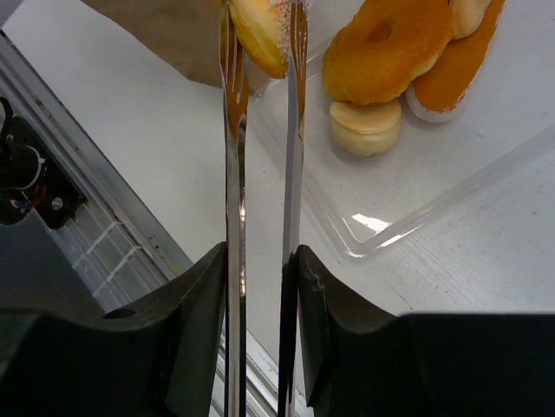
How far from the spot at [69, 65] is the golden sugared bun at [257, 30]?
51.7 centimetres
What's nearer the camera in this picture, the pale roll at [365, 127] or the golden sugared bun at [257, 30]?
the golden sugared bun
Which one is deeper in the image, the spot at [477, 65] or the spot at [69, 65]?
the spot at [69, 65]
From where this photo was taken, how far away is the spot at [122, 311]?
7.6 centimetres
